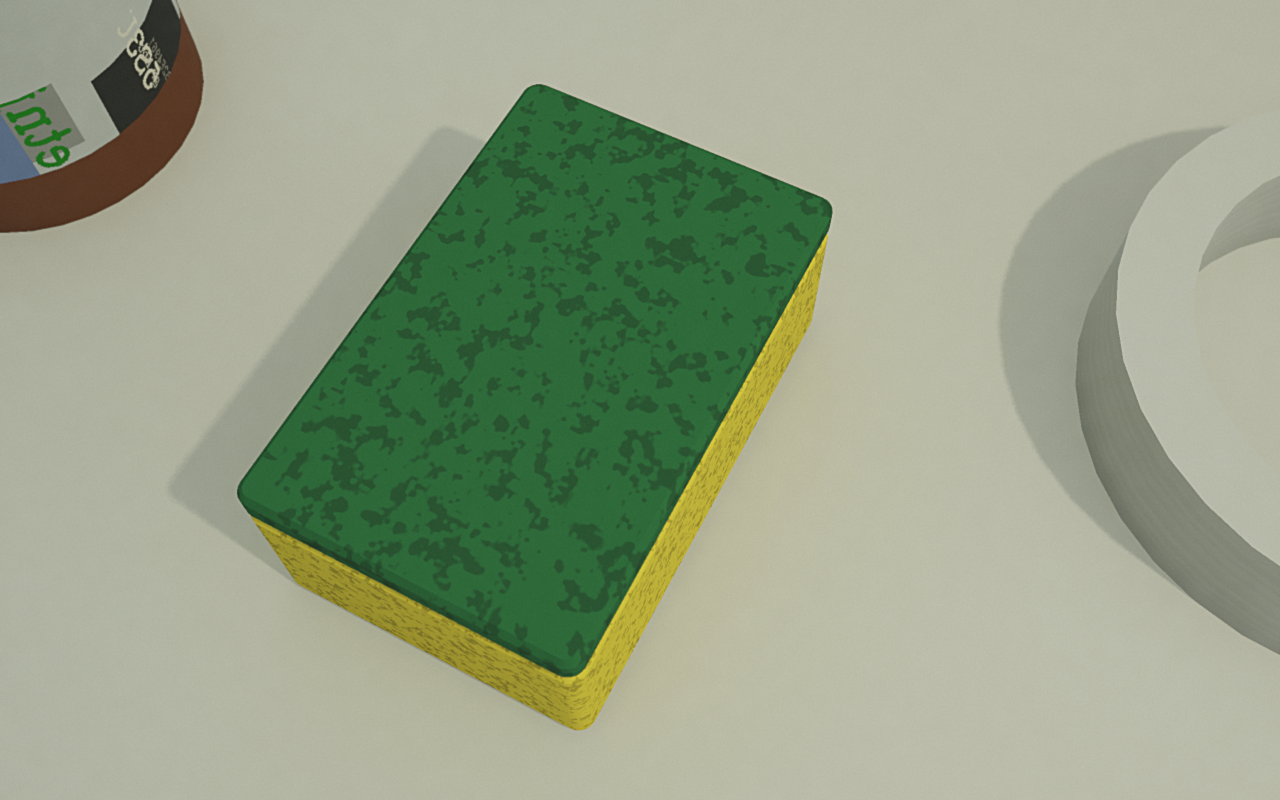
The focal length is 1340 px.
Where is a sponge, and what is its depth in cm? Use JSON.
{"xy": [545, 400], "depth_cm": 19.7}
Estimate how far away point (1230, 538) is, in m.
0.201
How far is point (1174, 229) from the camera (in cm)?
22.4
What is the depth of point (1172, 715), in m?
0.210
